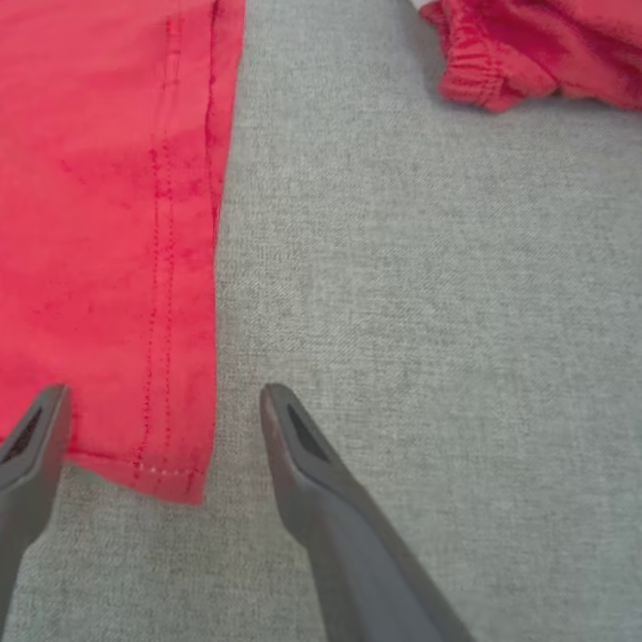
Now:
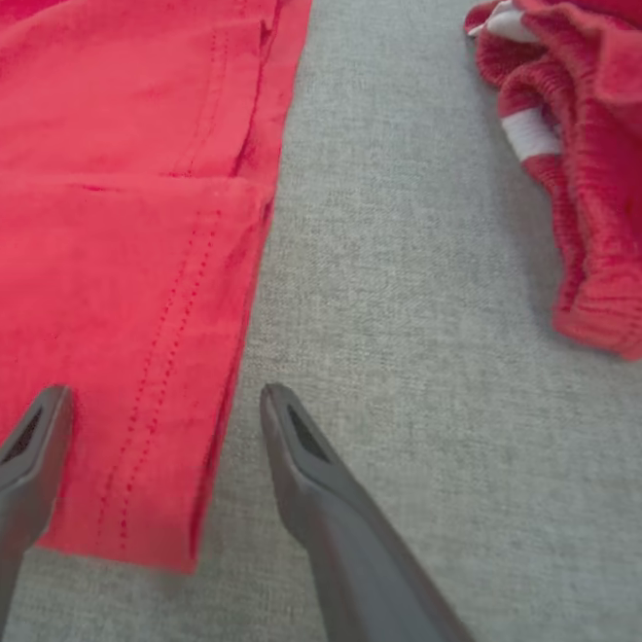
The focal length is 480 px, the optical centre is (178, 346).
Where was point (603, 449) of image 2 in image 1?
[478, 161]
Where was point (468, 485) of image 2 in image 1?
[389, 185]
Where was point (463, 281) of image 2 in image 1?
[379, 78]
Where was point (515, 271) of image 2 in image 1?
[414, 71]
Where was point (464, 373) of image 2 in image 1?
[382, 126]
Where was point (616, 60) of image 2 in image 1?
out of view
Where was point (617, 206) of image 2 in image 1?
out of view
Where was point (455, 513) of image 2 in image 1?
[382, 199]
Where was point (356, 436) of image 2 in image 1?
[313, 164]
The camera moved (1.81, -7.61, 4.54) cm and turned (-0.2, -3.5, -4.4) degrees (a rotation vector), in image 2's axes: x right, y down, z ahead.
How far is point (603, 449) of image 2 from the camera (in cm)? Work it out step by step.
In image 1: (478, 161)
Lens distortion: too large to triangulate
Estimated depth ≈ 10.3 cm
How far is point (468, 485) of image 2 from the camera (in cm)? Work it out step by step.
In image 1: (389, 185)
Lens distortion: small
Corrected for the turn = (389, 185) rotated by (0.2, 3.5, 4.4) degrees = (438, 197)
Parallax in y = 197 − 485 = -288 px
Pixels from centre = 197 − 346 = -149 px
Depth = (focal length × move down − pixels from centre × move ahead) / parallax = (480 × (-7.61) − (-149) × 4.54) / (-288) = (-3652.8 − (-676.46)) / (-288) = -2976.34 / (-288) = 10.3 cm
